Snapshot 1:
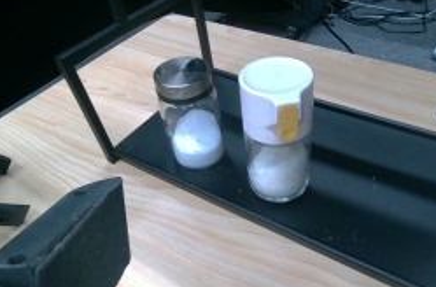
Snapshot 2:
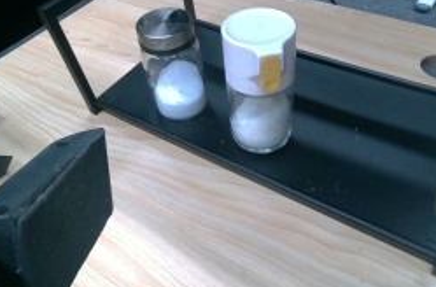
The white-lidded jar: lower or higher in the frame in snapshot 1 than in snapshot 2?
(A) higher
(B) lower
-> B
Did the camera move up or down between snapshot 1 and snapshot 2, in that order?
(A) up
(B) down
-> B
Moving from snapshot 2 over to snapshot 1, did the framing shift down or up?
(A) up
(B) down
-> A
